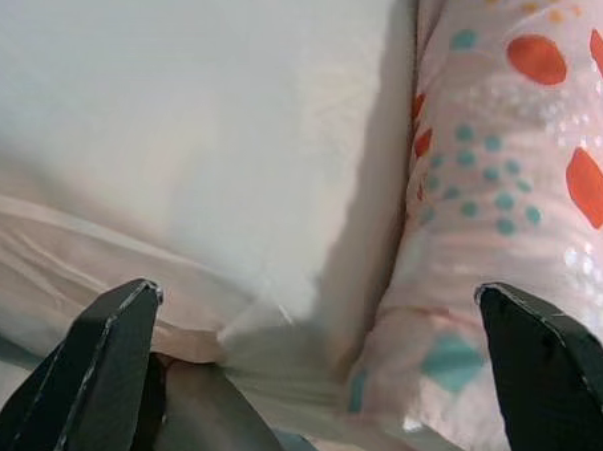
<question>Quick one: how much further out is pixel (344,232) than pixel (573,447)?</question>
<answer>26.6 cm</answer>
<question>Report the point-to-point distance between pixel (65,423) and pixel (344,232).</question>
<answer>28.3 cm</answer>
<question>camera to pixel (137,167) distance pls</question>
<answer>23.4 cm</answer>
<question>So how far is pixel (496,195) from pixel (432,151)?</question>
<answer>7.3 cm</answer>
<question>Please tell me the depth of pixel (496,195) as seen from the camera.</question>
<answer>34.8 cm</answer>
